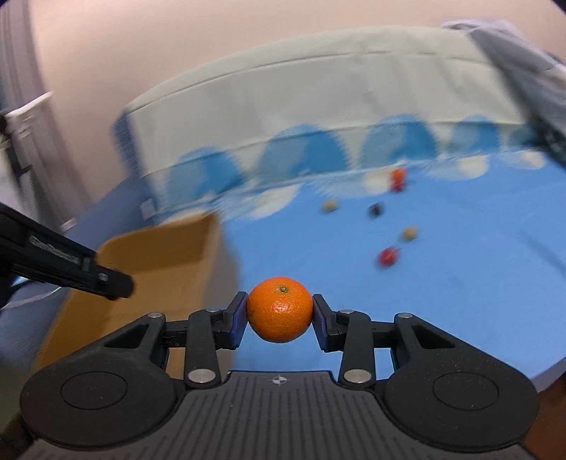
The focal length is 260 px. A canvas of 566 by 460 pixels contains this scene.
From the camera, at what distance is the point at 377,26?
563 mm

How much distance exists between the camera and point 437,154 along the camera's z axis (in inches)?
27.16

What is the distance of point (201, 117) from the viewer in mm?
692

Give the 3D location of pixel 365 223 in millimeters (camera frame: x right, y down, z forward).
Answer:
(182, -30, 549)

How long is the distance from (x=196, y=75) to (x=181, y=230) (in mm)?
490

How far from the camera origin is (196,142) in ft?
2.36

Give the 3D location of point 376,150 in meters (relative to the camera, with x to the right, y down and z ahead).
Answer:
(0.281, -0.254, 0.709)

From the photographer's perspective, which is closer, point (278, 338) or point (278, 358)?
point (278, 338)

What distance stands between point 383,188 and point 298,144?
265mm

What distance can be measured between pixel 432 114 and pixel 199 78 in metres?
0.70

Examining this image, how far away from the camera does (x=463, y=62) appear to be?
21.75 inches

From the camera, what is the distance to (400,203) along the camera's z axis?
56.9cm

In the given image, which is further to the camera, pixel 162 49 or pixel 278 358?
pixel 162 49

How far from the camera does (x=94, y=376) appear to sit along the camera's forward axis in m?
0.05

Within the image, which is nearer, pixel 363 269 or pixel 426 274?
pixel 426 274

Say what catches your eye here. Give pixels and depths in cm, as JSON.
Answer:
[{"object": "round orange mandarin", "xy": [279, 310], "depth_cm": 12.2}]

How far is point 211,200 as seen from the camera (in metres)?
0.79

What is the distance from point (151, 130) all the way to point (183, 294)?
548 mm
